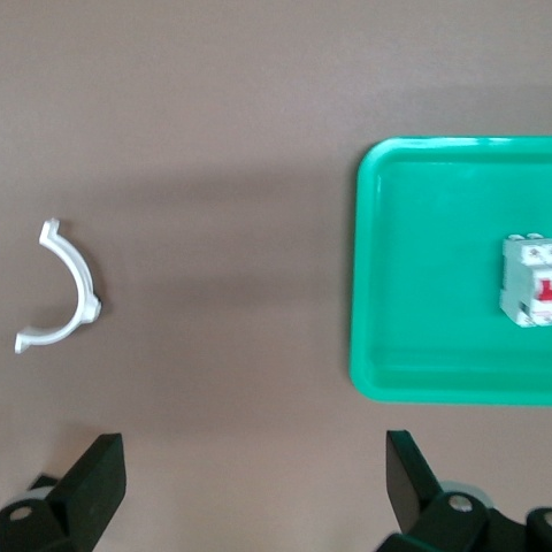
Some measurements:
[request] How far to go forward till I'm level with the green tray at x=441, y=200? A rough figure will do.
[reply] Approx. 27 centimeters.
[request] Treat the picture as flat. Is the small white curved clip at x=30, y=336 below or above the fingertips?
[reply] The small white curved clip at x=30, y=336 appears above the fingertips in the picture.
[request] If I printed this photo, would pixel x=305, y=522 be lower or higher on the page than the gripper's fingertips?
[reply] Pixel x=305, y=522 is lower in the photo.
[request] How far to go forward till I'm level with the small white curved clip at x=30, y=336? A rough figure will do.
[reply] Approx. 32 centimeters.
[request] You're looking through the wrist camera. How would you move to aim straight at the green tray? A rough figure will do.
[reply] That's 16 centimeters right and 10 centimeters up.
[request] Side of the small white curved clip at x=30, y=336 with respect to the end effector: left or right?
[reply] Hmm, left.
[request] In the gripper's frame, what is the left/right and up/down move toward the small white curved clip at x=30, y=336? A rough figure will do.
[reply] It's 26 centimeters left and 4 centimeters down.
